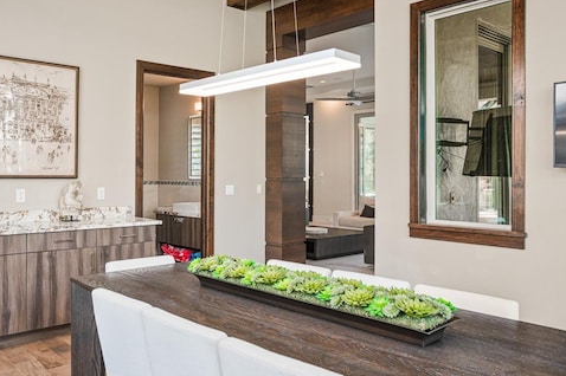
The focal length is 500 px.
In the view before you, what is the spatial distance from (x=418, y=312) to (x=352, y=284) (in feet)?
1.31

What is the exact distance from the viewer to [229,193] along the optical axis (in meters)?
5.22

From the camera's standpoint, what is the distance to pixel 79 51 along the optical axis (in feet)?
13.5

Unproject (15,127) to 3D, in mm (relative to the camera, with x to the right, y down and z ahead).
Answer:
(-2059, -470, 3766)

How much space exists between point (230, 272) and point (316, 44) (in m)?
5.83

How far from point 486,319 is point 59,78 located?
359 centimetres

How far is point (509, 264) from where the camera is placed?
3.24 metres

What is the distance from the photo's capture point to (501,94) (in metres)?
3.38

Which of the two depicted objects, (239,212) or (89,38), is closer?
(89,38)

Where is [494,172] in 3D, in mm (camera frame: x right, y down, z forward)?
(1399, -107, 3419)

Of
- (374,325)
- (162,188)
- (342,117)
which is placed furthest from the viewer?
(342,117)

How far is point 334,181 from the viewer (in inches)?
438

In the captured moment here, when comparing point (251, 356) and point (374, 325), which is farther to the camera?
point (374, 325)

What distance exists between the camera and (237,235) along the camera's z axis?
5295 millimetres

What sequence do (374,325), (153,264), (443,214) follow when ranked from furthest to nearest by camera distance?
(443,214), (153,264), (374,325)

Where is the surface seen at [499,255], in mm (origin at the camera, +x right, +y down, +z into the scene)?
(1373, 433, 3289)

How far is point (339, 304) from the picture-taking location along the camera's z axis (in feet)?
6.11

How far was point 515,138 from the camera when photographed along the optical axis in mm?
3200

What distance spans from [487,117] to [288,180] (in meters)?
2.29

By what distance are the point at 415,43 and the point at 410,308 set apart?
2525 millimetres

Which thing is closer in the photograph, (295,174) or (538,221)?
(538,221)

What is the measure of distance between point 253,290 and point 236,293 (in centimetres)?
12

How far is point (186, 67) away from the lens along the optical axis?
4.85 metres
